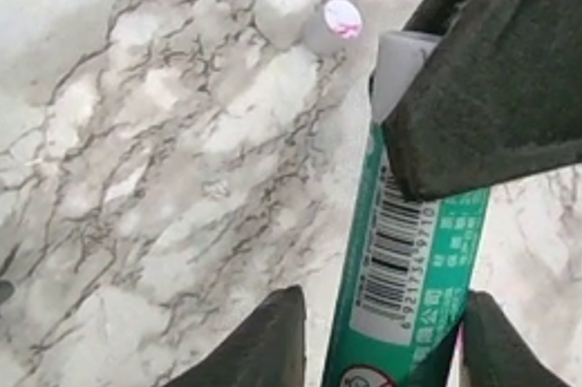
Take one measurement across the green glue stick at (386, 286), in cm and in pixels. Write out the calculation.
Physical span ~ 1.8 cm
Edge pixels: (343, 279), (467, 299)
Span in the image = sqrt((467 - 343)**2 + (299 - 279)**2) = 126 px
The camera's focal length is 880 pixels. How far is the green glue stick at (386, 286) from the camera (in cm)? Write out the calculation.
Distance from the camera = focal length * physical span / span in the image = 880 * 1.8 / 126 = 12.6 cm
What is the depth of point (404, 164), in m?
0.112
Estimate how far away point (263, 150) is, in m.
0.374
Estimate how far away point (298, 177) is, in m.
0.381
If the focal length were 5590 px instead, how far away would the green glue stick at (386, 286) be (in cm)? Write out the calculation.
Distance from the camera = focal length * physical span / span in the image = 5590 * 1.8 / 126 = 79.9 cm
